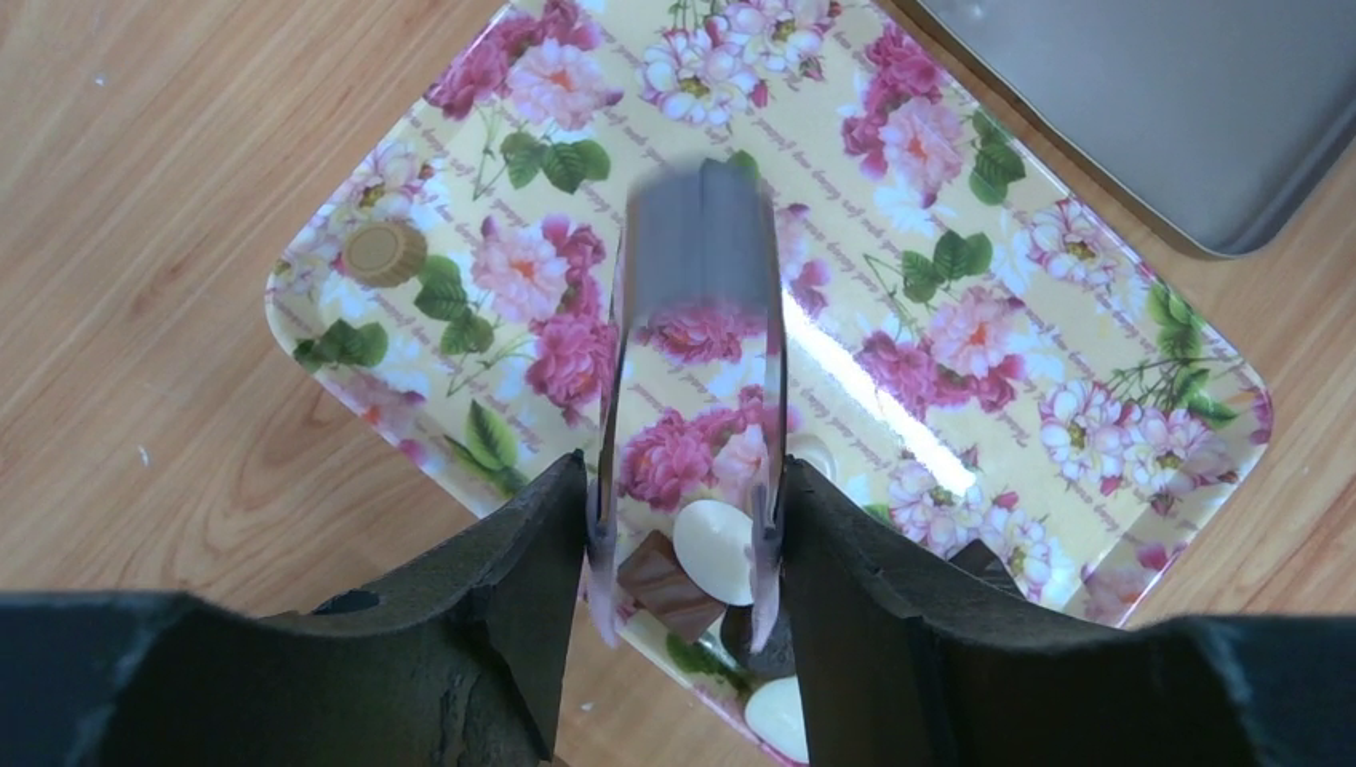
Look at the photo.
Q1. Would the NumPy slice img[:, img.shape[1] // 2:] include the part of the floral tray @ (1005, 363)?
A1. yes

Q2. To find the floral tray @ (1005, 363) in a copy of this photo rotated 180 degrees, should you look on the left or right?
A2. left

